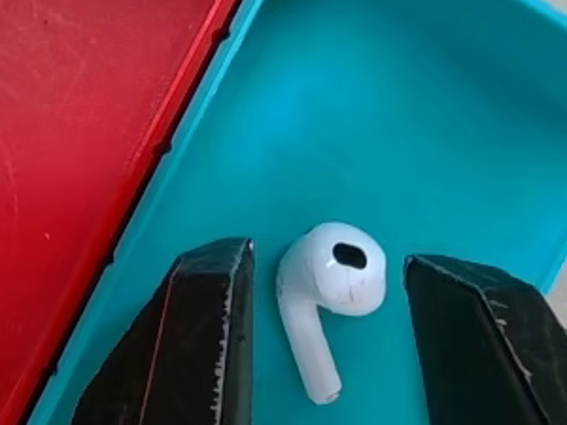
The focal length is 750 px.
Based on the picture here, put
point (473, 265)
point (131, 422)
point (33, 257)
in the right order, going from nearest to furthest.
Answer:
point (131, 422) → point (473, 265) → point (33, 257)

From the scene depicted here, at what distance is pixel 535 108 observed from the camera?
0.13 metres

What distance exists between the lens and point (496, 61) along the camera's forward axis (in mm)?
127

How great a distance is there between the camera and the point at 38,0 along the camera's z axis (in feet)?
0.38

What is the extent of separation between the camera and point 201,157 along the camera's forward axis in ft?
0.41

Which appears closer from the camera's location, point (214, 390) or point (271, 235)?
point (214, 390)

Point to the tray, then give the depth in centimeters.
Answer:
[481,36], 11.9 centimeters

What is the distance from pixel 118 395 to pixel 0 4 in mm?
75

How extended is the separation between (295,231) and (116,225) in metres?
0.03

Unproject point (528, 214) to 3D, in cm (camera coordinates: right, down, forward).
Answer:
(4.4, 0.0, 13.5)

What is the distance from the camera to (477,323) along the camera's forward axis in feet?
0.25

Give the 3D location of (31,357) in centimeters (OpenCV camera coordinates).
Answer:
(-4.0, 2.3, 11.8)

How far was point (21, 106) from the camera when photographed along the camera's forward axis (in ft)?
0.39

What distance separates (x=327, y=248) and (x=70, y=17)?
0.179 feet

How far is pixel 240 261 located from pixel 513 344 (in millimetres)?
34

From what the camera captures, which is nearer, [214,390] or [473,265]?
[214,390]

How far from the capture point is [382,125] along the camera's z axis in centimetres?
13.0

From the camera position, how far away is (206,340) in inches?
2.82
